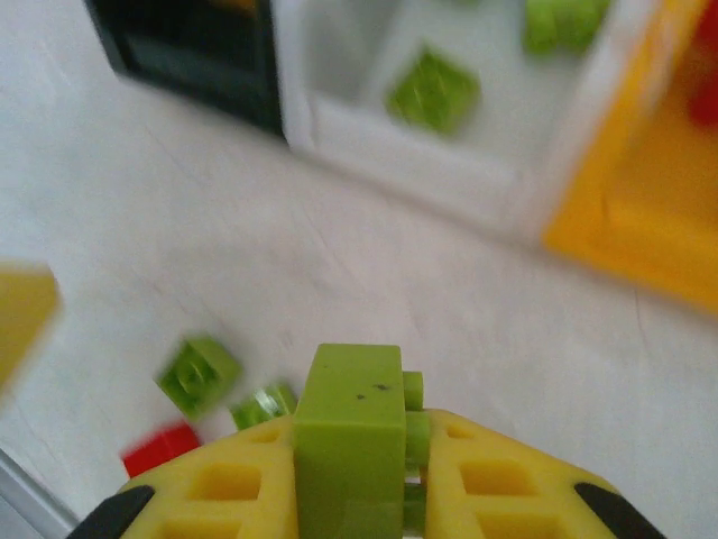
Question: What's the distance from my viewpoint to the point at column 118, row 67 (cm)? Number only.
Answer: 24.0

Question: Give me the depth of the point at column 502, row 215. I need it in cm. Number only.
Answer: 17.3

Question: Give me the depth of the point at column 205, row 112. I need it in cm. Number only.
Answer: 26.1

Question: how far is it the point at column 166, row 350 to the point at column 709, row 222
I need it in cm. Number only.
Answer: 27.5

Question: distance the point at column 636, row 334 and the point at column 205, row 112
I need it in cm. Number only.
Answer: 25.3

